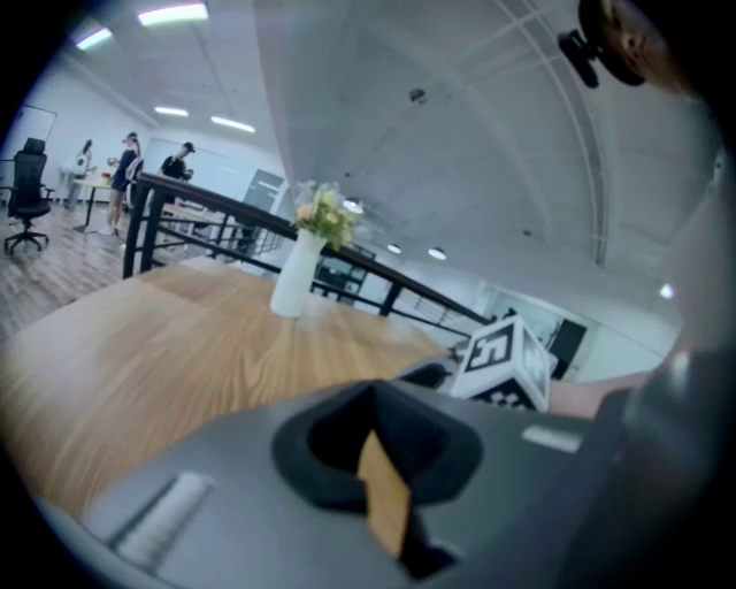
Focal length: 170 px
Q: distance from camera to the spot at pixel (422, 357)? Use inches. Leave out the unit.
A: 23.5
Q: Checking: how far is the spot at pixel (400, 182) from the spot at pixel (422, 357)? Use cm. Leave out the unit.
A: 439.4
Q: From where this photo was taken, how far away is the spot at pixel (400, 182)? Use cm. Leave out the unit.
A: 378.5
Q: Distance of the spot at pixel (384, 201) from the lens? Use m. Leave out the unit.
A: 4.878
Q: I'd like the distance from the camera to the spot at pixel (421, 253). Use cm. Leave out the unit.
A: 639.2
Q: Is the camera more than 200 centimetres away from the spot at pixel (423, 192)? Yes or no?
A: yes
